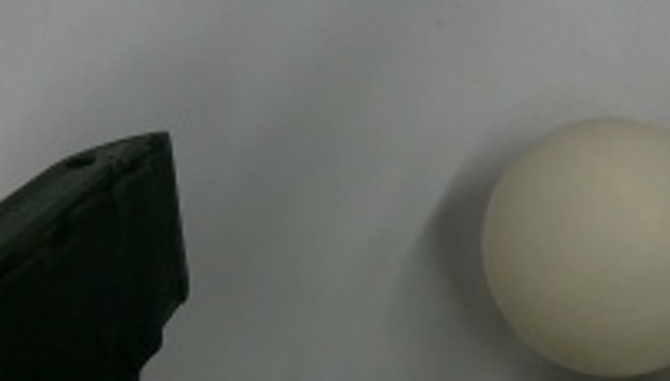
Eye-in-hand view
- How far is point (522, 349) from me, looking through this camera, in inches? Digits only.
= 5.1
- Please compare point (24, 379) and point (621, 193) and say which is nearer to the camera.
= point (24, 379)
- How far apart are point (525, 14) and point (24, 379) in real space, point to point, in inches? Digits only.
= 4.1
